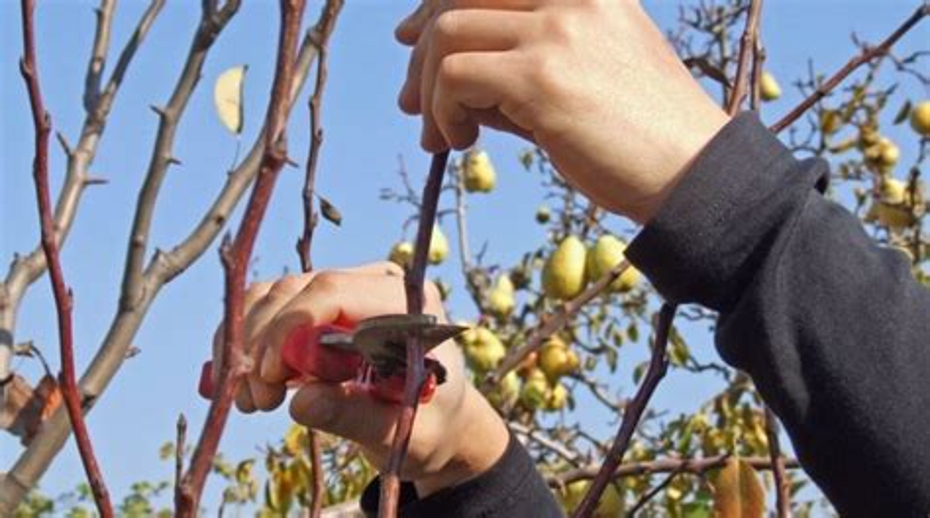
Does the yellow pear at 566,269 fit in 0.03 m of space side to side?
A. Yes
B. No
B
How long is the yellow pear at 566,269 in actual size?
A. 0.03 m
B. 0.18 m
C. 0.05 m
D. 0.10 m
D
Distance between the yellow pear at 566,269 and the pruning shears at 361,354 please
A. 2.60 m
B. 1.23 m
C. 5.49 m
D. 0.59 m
A
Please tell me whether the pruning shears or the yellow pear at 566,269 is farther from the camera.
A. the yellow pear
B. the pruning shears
A
